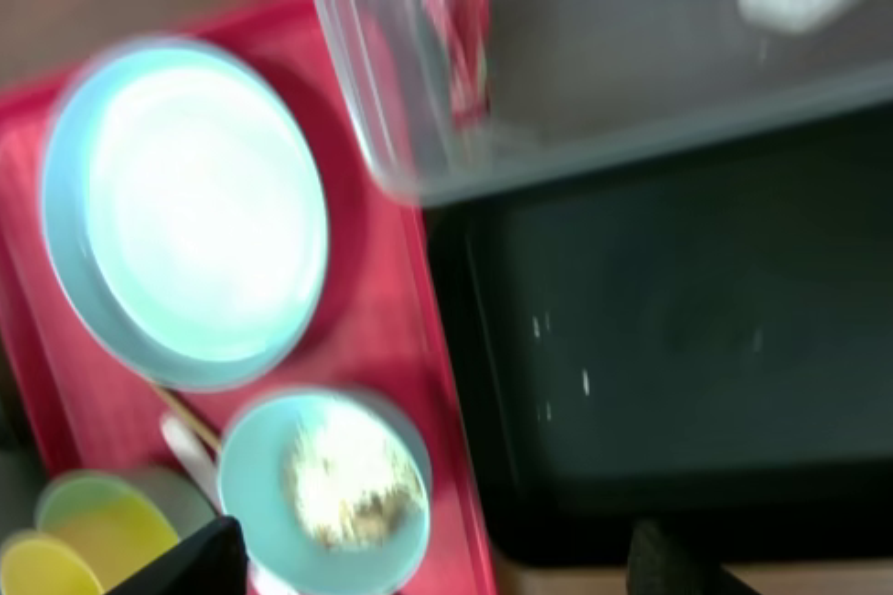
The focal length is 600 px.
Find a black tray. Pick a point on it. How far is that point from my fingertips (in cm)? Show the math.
Where the fingertips would meet: at (434, 546), depth ≈ 9.5 cm
Black tray: at (736, 308), depth ≈ 27.1 cm
Ahead = object depth - fingertip depth = 27.1 - 9.5 = 17.6 cm
Right of the fingertips ≈ 13.8 cm
Down from the fingertips ≈ -4.4 cm
Distance = √(ahead² + right² + down²) = √(17.6² + 13.8² + (-4.4)²) = 22.8 cm
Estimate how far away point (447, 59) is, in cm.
27.0
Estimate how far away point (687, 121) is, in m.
0.210
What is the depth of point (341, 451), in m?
0.326
